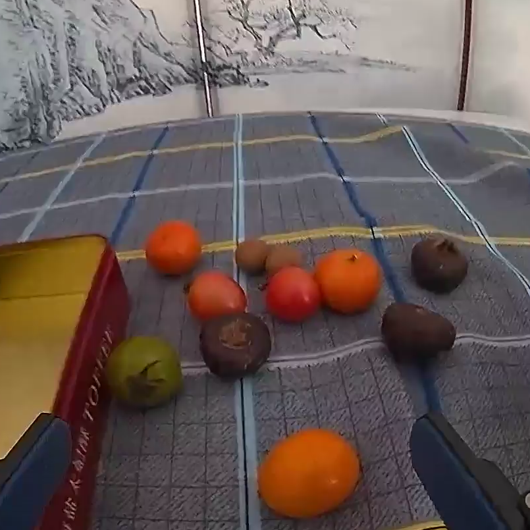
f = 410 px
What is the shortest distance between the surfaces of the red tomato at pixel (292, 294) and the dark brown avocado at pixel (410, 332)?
3.9cm

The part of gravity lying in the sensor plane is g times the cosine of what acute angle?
38 degrees

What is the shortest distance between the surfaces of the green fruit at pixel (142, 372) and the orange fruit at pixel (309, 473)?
6.0cm

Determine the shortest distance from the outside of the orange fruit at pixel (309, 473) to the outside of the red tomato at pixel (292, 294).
8.7cm

